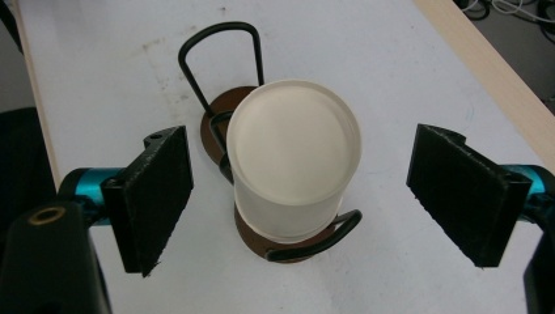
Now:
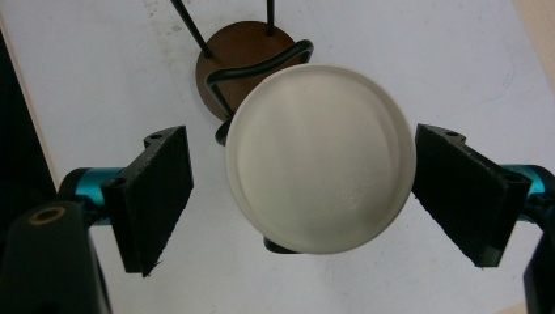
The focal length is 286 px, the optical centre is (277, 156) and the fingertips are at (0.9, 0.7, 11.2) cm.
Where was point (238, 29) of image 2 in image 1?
[235, 93]
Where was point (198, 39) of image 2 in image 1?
[202, 100]
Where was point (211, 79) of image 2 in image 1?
[213, 121]
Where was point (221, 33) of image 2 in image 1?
[221, 97]
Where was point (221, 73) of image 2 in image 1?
[221, 116]
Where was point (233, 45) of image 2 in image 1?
[230, 105]
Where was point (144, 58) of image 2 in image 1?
[156, 121]
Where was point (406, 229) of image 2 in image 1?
[405, 258]
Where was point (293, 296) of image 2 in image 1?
out of view
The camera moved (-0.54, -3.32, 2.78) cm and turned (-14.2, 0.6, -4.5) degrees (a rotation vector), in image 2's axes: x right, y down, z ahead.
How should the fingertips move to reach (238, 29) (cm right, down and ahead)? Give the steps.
Match in image 1: (235, 93)
Lens distortion: small
Without the rotation = (235, 93) rotated by (14.2, -0.6, 4.5) degrees = (236, 9)
Parallax in y = 9 − 29 = -20 px
Pixels from centre = 9 − 156 = -147 px
Depth = (focal length × move down − pixels from centre × move ahead) / parallax = (286 × (-3.32) − (-147) × 2.78) / (-20) = (-949.52 − (-408.66)) / (-20) = -540.86 / (-20) = 27.0 cm
Right of the camera = (x − centre x) × depth / focal length = (238 − 277) × 27.0 / 286 = -3.7 cm
Down from the camera = (y − centre y) × depth / focal length = (29 − 156) × 27.0 / 286 = -12.0 cm
From the fingertips = (right, down, depth) − fingertips = (-3.7, -12.0, 27.0) − (0.9, 0.7, 11.2) = (-4.6, -12.7, 15.8) cm
Would closing now pinch that exact spot? no
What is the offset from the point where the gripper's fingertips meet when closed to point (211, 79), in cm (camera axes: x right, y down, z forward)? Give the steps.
Match in image 1: (213, 121)
Lens distortion: small
Without the rotation = (213, 121) rotated by (14.2, -0.6, 4.5) degrees = (212, 40)
Parallax in y = 40 − 79 = -39 px
Pixels from centre = 40 − 156 = -116 px
Depth = (focal length × move down − pixels from centre × move ahead) / parallax = (286 × (-3.32) − (-116) × 2.78) / (-39) = (-949.52 − (-322.48)) / (-39) = -627.04 / (-39) = 16.1 cm
Right of the camera = (x − centre x) × depth / focal length = (211 − 277) × 16.1 / 286 = -3.7 cm
Down from the camera = (y − centre y) × depth / focal length = (79 − 156) × 16.1 / 286 = -4.3 cm
From the fingertips = (right, down, depth) − fingertips = (-3.7, -4.3, 16.1) − (0.9, 0.7, 11.2) = (-4.6, -5.0, 4.9) cm
Would closing now pinch that exact spot? no
